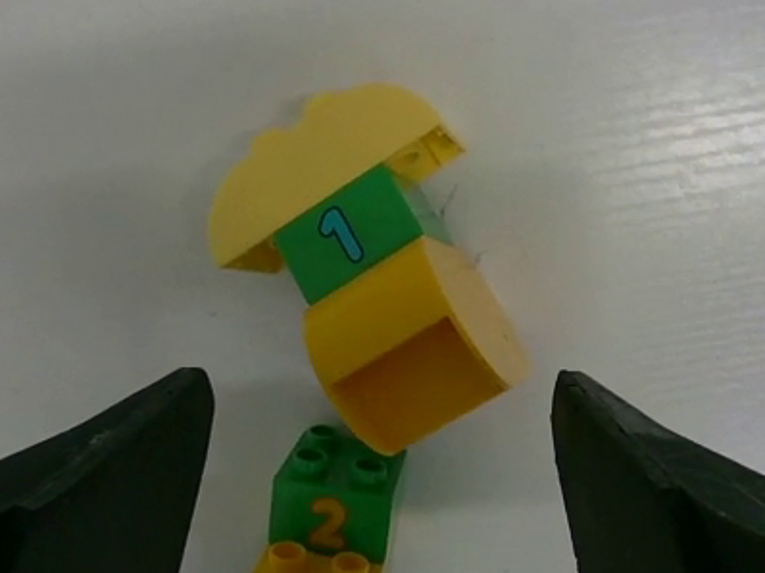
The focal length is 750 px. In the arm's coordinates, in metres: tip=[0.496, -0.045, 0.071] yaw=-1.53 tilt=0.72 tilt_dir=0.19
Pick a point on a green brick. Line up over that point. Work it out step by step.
Green brick: pixel (335, 487)
Where the gripper would land: (386, 367)
Gap right in the image ≈ -0.018 m
Gap up in the image ≈ -0.038 m
Image right, in the arm's axes = (cos(yaw), sin(yaw)) = (cos(-1.53), sin(-1.53)) = (0.041, -0.999)
Image up, in the arm's axes = (-sin(yaw), cos(yaw)) = (0.999, 0.041)
Move = gap right × image right + gap up × image up = -0.018 × (0.041, -0.999) + (-0.038) × (0.999, 0.041) = (-0.039, 0.016) m
New position = tip + move = (0.496, -0.045) + (-0.039, 0.016) = (0.457, -0.029) m
Length of the move = √((-0.039)² + 0.016²) = 0.042 m
Already lined up (within 0.02 m)? 0.042 ≥ 0.02, so no
